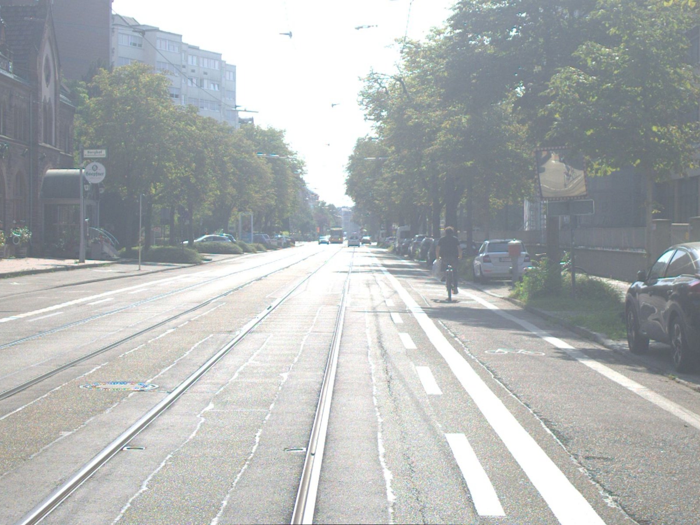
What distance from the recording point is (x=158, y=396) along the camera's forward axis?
13995 millimetres

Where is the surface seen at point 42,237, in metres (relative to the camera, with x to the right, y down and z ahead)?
(-14.39, -1.17, 69.98)

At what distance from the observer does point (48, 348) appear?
63.9 feet

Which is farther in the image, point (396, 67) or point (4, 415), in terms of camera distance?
point (396, 67)

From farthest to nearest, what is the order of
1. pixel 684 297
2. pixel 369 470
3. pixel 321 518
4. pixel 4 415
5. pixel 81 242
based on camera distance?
pixel 81 242 > pixel 684 297 > pixel 4 415 > pixel 369 470 > pixel 321 518

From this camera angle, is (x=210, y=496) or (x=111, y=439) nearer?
(x=210, y=496)

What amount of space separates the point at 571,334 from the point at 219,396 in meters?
10.9

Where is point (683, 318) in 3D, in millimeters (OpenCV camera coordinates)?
(3977, 659, 17914)

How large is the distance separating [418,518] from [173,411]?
5.21 m

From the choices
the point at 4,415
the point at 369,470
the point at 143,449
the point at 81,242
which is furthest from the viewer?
the point at 81,242

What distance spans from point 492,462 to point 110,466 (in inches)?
101

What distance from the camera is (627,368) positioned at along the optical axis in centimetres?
1816

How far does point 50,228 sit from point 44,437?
60519 millimetres

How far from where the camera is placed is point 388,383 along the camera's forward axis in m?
15.5

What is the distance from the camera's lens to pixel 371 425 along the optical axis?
12065mm

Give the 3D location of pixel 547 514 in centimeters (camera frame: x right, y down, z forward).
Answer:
(110, 139, 834)

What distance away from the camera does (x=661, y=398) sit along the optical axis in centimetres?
1483

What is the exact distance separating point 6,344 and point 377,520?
13.2 metres

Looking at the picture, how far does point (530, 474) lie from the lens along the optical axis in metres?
9.67

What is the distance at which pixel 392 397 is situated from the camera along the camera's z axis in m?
14.0

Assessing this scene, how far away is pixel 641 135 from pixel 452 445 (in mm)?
14208

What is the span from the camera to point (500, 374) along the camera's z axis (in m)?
16.6

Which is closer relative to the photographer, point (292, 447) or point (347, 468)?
point (347, 468)
